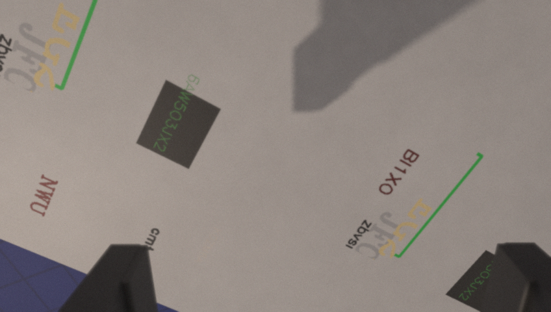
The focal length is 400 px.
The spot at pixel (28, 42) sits 5.6 inches from the camera.
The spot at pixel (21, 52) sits 5.7 inches from the camera.
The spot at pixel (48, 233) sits 6.8 inches from the camera.
